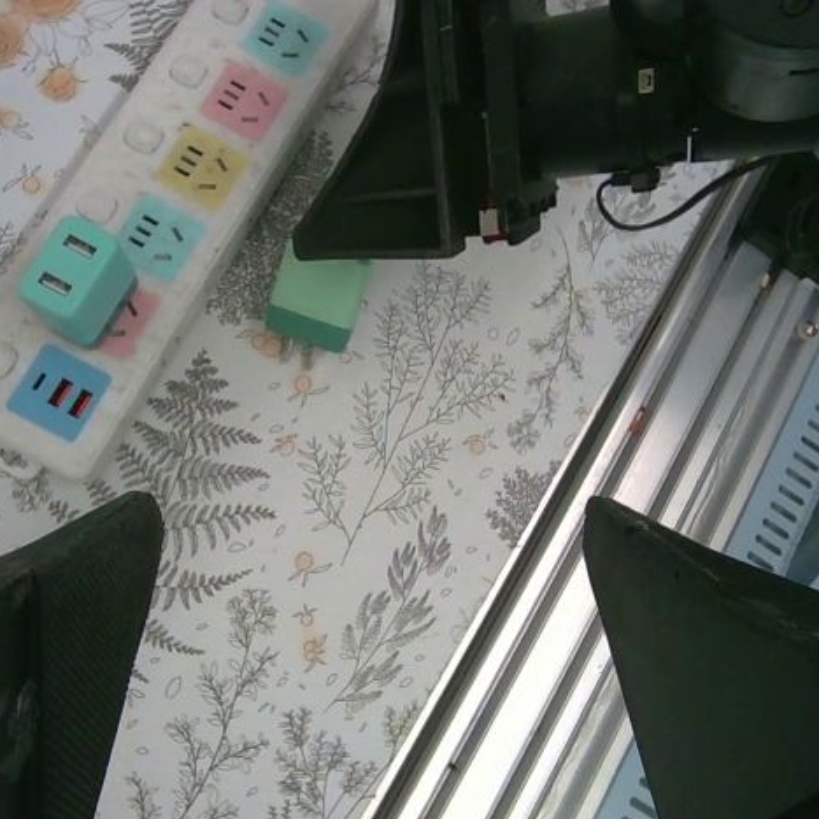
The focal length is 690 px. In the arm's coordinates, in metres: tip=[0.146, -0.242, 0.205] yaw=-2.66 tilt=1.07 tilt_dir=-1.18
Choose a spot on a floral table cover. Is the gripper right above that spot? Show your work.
Floral table cover: pixel (388, 476)
Spot straight below the gripper: (309, 536)
Offset right in the picture ≈ 0.040 m
Offset up in the picture ≈ 0.030 m
Picture right, in the arm's axes = (cos(yaw), sin(yaw)) = (cos(-2.66), sin(-2.66)) = (-0.886, -0.463)
Picture up, in the arm's axes = (-sin(yaw), cos(yaw)) = (0.463, -0.886)
Move = offset right × picture right + offset up × picture up = 0.040 × (-0.886, -0.463) + 0.030 × (0.463, -0.886) = (-0.022, -0.045) m
Goal = tip + move = (0.146, -0.242) + (-0.022, -0.045) = (0.124, -0.287) m
Length of the move = √((-0.022)² + (-0.045)²) = 0.050 m
Lined up (within 0.02 m)? 0.050 ≥ 0.02, so no
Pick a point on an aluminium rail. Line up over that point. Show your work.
Aluminium rail: pixel (651, 441)
Spot straight below the gripper: (309, 536)
Offset right in the picture ≈ 0.189 m
Offset up in the picture ≈ 0.053 m
Picture right, in the arm's axes = (cos(yaw), sin(yaw)) = (cos(-2.66), sin(-2.66)) = (-0.886, -0.463)
Picture up, in the arm's axes = (-sin(yaw), cos(yaw)) = (0.463, -0.886)
Move = offset right × picture right + offset up × picture up = 0.189 × (-0.886, -0.463) + 0.053 × (0.463, -0.886) = (-0.143, -0.134) m
Goal = tip + move = (0.146, -0.242) + (-0.143, -0.134) = (0.003, -0.376) m
Length of the move = √((-0.143)² + (-0.134)²) = 0.196 m
Lined up before the move (within 0.02 m)? 0.196 ≥ 0.02, so no
